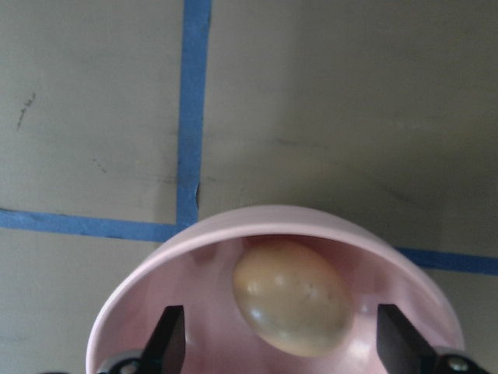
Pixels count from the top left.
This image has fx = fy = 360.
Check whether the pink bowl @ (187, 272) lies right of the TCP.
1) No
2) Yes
1) No
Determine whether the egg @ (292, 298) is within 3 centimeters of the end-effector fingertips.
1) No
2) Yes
2) Yes
